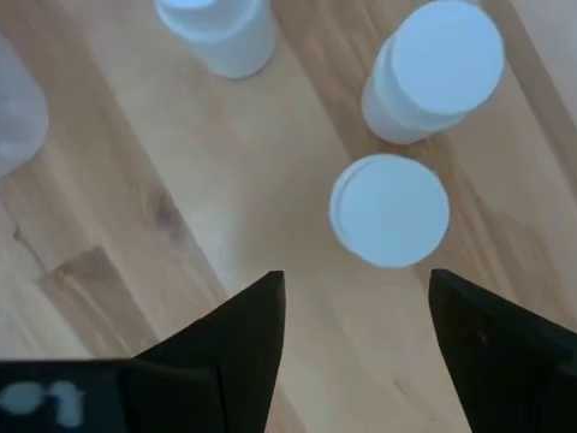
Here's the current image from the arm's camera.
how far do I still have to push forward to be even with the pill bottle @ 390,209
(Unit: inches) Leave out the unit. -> 0.8
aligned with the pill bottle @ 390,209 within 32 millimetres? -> yes
